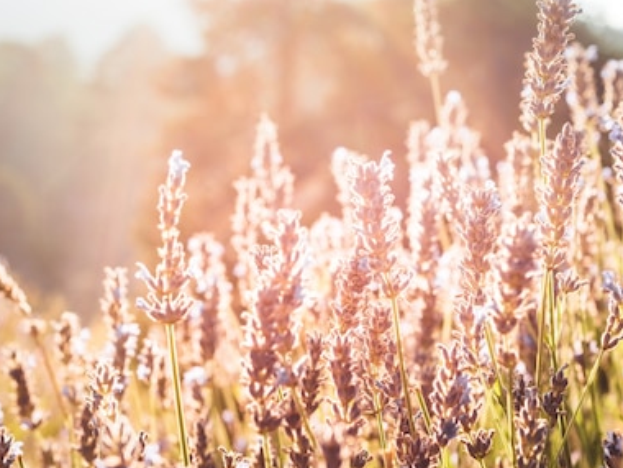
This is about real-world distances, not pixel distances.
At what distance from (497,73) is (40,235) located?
32249 millimetres

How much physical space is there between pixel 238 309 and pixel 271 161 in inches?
28.9

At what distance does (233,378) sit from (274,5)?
2708cm

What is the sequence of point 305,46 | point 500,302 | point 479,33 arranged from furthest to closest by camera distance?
1. point 305,46
2. point 479,33
3. point 500,302

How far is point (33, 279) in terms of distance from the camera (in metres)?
38.9

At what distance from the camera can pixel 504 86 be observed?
59.9 feet

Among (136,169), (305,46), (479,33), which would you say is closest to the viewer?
(479,33)

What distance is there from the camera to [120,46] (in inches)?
2637

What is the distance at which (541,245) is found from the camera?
4.51 ft

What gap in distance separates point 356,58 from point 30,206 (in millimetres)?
25095

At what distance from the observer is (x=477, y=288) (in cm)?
138

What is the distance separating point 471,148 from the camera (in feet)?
8.80

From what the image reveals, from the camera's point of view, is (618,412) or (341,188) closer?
(618,412)

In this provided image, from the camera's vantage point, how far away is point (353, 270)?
1375 millimetres

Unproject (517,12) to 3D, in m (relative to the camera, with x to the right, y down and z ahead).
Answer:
(5.25, -5.65, 20.22)

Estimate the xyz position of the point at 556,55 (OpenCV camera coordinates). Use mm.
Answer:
(454, -331, 1463)

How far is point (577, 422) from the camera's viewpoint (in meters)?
1.96

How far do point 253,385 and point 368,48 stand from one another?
26.0 metres

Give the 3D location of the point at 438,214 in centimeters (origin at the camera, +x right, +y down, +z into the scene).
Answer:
(27, -4, 171)

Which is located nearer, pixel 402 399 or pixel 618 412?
pixel 402 399

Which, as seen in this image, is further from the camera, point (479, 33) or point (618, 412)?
point (479, 33)

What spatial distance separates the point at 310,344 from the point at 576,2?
2.64 ft

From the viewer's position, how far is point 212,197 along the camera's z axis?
77.2 ft
